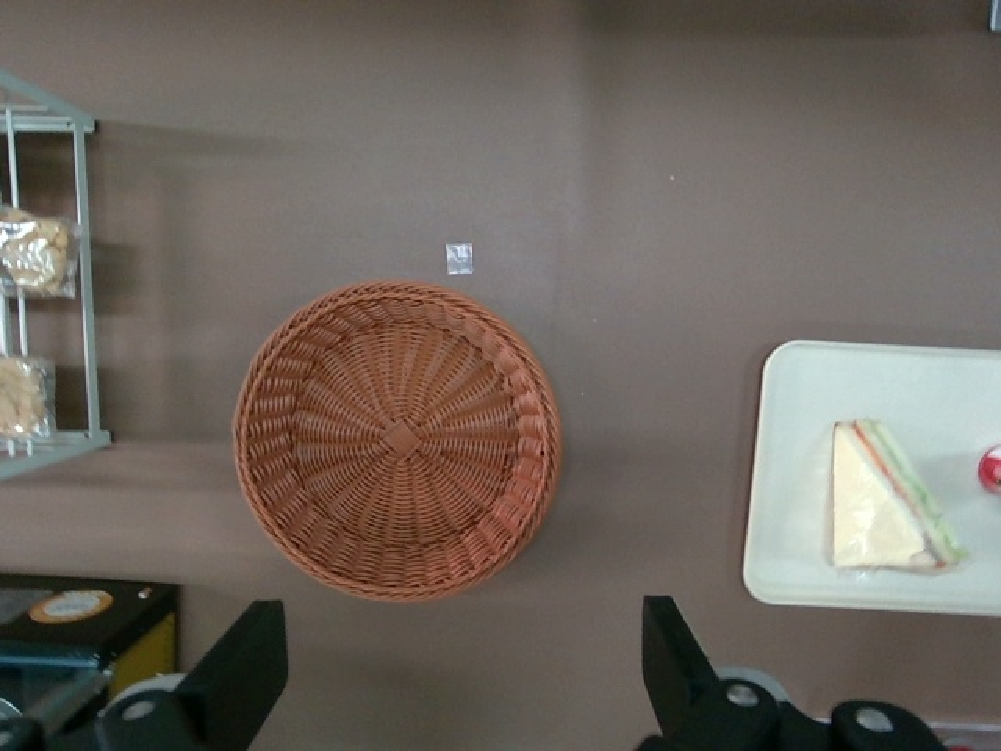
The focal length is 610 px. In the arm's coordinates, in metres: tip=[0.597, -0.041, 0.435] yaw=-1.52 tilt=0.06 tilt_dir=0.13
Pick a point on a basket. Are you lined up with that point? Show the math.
Basket: at (399, 441)
Where the gripper would land: (492, 390)
Offset right in the picture ≈ -0.091 m
Offset up in the picture ≈ -0.048 m
Picture right, in the arm's axes = (cos(yaw), sin(yaw)) = (cos(-1.52), sin(-1.52)) = (0.051, -0.999)
Picture up, in the arm's axes = (-sin(yaw), cos(yaw)) = (0.999, 0.051)
Move = offset right × picture right + offset up × picture up = -0.091 × (0.051, -0.999) + (-0.048) × (0.999, 0.051) = (-0.053, 0.088) m
Target = tip + move = (0.597, -0.041) + (-0.053, 0.088) = (0.544, 0.047) m
Length of the move = √((-0.053)² + 0.088²) = 0.103 m
Lined up (within 0.02 m)? 0.103 ≥ 0.02, so no
